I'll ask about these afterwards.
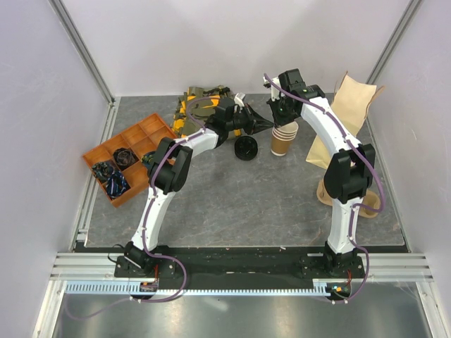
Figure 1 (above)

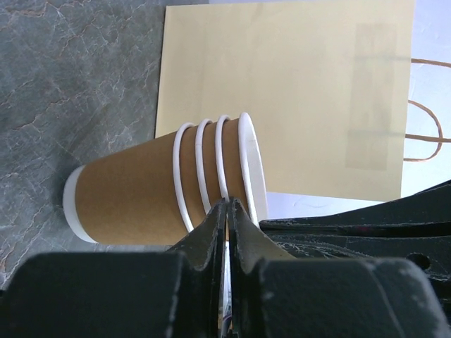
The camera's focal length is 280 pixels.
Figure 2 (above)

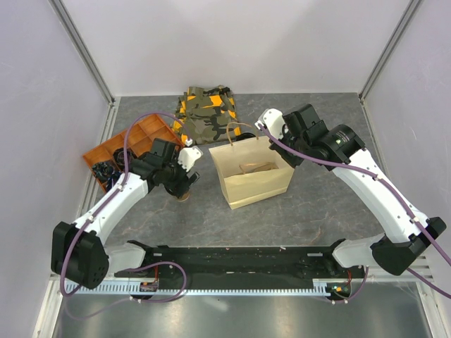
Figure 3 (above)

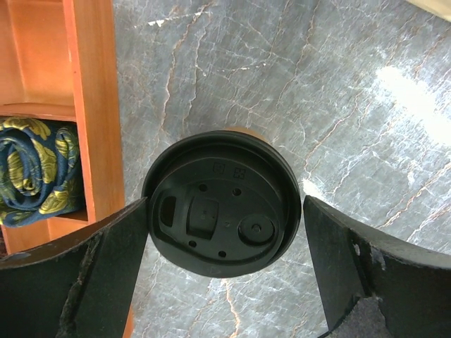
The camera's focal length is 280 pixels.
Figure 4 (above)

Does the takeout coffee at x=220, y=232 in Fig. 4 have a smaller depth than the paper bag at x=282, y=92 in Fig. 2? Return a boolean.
true
